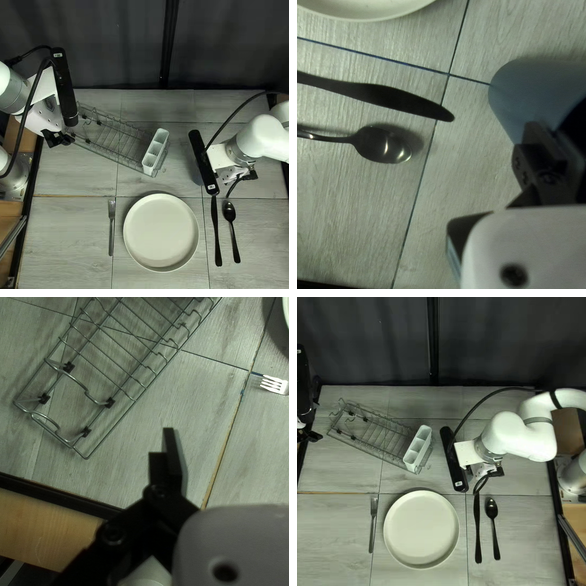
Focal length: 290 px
How much farther into the scene does pixel x=365, y=200 lie than the cup at pixel x=544, y=88? (in mm)
Answer:
approximately 158 mm
What's the depth to pixel x=397, y=75? (in mm)
Answer:
approximately 285 mm
the depth at pixel x=483, y=195? (in mm)
Answer:
approximately 344 mm
Tell me how far into the scene pixel x=489, y=174 sits, measured from the camera. (in mm)
Answer:
approximately 334 mm
